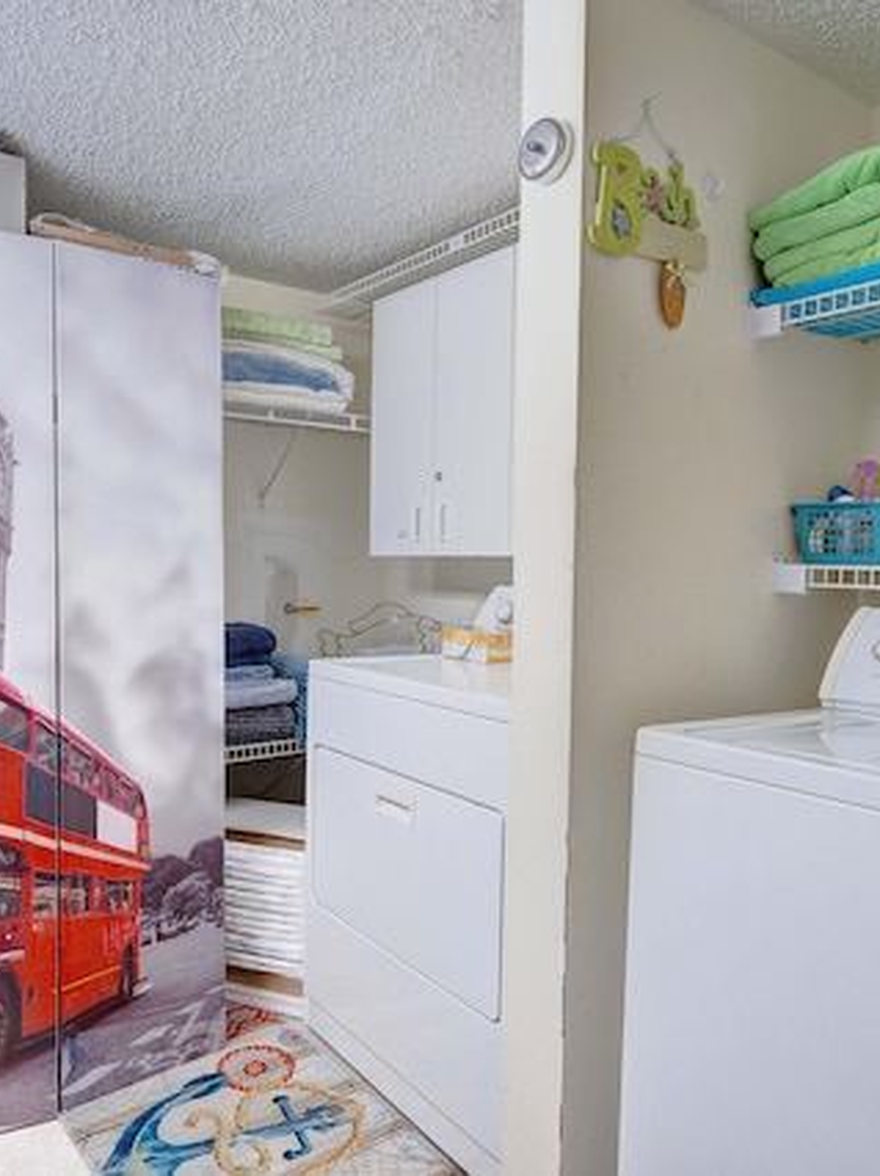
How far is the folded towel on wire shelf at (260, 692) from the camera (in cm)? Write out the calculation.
Edge pixels: (224, 696), (297, 690)
Physical size ≈ 22.3 cm
Apparent size = √((297 - 224)² + (696 - 690)²) = 73 px
Focal length ≈ 870 px
Depth = focal length × physical size / apparent size = 870 × 22.3 / 73 = 265.8 cm
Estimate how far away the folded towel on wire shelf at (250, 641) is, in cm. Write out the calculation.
Edge pixels: (224, 644), (277, 644)
Physical size ≈ 16.6 cm
Apparent size = 277 - 224 = 53 px
Depth = focal length × physical size / apparent size = 870 × 16.6 / 53 = 272.5 cm
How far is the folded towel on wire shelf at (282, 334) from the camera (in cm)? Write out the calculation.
Edge pixels: (221, 327), (340, 347)
Physical size ≈ 37.3 cm
Apparent size = √((340 - 221)² + (347 - 327)²) = 121 px
Depth = focal length × physical size / apparent size = 870 × 37.3 / 121 = 268.2 cm
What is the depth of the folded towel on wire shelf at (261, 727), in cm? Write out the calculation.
Edge pixels: (224, 728), (297, 720)
Physical size ≈ 22.5 cm
Apparent size = √((297 - 224)² + (728 - 720)²) = 73 px
Depth = focal length × physical size / apparent size = 870 × 22.5 / 73 = 268.2 cm
